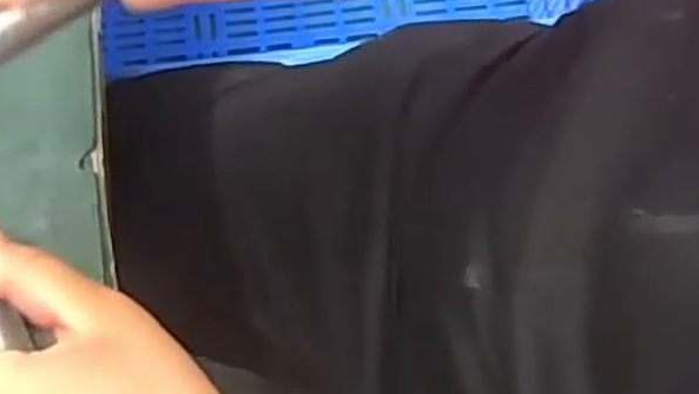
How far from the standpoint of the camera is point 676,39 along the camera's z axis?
28.1cm

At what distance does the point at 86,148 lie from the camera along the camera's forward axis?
0.344 metres

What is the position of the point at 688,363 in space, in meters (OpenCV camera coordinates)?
(0.100, 0.050, 0.264)

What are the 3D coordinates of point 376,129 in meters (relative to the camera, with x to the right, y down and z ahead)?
(0.014, -0.037, 0.475)

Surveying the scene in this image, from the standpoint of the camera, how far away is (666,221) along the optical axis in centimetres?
28.2

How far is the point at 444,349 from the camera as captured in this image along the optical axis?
382 millimetres

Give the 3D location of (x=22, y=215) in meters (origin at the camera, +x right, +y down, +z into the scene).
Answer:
(-0.128, 0.007, 0.332)

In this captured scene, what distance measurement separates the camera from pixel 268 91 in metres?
0.477

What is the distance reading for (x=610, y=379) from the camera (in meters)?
0.288

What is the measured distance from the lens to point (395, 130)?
47.4 centimetres

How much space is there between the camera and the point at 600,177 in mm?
306

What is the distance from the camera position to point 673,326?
0.893 ft
